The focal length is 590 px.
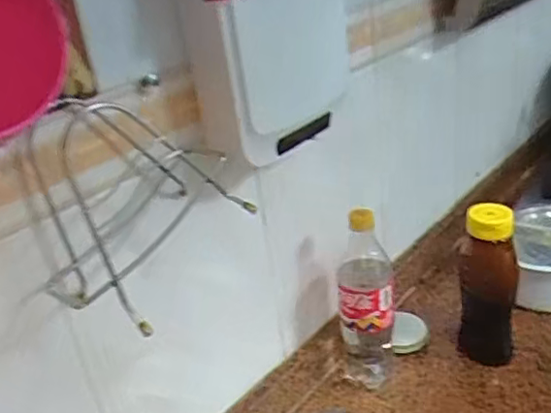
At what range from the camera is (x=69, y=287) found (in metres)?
0.487

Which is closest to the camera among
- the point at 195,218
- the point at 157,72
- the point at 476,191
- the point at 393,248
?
the point at 157,72

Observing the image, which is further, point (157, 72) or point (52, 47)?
point (157, 72)

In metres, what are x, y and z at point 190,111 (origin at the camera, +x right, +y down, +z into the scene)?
(-0.081, -0.091, 0.558)

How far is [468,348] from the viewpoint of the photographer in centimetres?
80.2

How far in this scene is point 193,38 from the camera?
1.738 feet

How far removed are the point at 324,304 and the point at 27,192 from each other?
479mm

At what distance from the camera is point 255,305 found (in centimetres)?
77.7

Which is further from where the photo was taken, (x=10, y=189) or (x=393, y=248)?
(x=393, y=248)

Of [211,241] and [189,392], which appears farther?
[189,392]

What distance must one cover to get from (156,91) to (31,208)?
144 millimetres

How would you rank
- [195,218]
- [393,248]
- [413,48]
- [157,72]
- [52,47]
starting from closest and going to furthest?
[52,47] < [157,72] < [195,218] < [413,48] < [393,248]

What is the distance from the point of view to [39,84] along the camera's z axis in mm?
364

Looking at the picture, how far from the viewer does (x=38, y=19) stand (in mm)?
341

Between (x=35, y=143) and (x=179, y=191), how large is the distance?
147 millimetres

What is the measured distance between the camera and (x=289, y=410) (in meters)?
0.748

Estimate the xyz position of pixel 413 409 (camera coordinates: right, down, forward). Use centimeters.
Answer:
(17.5, 25.7, 74.0)

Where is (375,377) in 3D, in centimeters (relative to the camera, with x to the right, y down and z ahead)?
(13.4, 22.9, 78.5)

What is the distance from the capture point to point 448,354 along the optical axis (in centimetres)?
81.0

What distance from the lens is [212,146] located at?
1.905 feet

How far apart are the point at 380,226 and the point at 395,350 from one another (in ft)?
2.348

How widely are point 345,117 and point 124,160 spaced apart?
576 mm

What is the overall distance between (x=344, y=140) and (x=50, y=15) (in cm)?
81.9
